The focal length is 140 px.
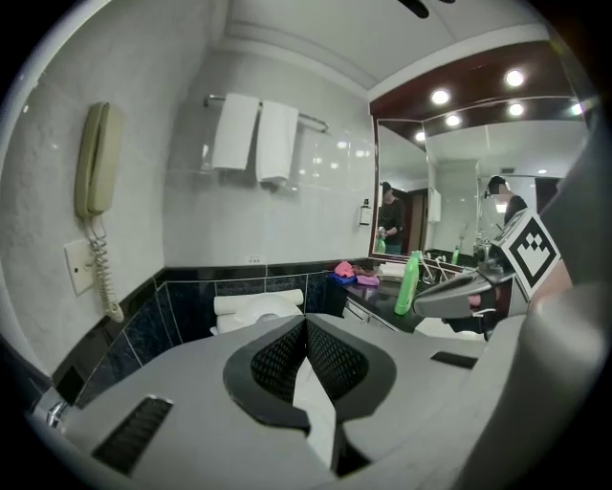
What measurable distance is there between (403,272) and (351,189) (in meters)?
0.590

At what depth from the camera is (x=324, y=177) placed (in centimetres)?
72.6

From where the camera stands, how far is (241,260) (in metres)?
0.606

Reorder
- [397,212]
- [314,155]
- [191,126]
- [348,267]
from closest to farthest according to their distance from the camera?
[191,126]
[314,155]
[348,267]
[397,212]

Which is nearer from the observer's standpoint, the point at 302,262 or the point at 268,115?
the point at 268,115

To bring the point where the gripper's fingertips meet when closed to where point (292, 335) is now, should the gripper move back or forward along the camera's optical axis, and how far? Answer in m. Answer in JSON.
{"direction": "back", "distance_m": 0.024}

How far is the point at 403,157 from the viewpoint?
0.816 metres

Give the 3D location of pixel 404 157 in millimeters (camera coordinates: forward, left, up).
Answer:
(813, -725, 590)

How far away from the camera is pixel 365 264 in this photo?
0.947 metres

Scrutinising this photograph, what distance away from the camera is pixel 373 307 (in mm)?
519

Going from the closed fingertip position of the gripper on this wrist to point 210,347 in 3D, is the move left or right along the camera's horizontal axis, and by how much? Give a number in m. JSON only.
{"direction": "left", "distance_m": 0.056}

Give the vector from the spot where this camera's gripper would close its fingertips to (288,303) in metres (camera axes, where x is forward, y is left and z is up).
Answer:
(0.382, 0.056, -0.174)

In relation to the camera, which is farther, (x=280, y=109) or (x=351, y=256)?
(x=351, y=256)

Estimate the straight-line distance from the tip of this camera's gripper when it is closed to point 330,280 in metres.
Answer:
0.714

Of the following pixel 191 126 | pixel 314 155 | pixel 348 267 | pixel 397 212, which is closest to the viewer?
pixel 191 126

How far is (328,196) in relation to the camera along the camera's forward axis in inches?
29.59

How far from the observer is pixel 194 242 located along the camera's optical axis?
511mm

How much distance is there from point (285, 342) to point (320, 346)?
24mm

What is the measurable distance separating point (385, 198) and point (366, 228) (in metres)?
0.257

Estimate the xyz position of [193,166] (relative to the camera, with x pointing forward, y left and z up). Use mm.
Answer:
(465, 435, 301)

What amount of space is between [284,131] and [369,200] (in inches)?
26.43

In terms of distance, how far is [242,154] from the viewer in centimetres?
46.0

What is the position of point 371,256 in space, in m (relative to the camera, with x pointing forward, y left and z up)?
(0.942, -0.485, -0.107)

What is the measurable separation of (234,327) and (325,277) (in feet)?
1.810

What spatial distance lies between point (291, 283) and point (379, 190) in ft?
2.717

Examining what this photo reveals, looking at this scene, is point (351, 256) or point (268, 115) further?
point (351, 256)

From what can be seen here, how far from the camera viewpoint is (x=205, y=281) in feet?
1.791
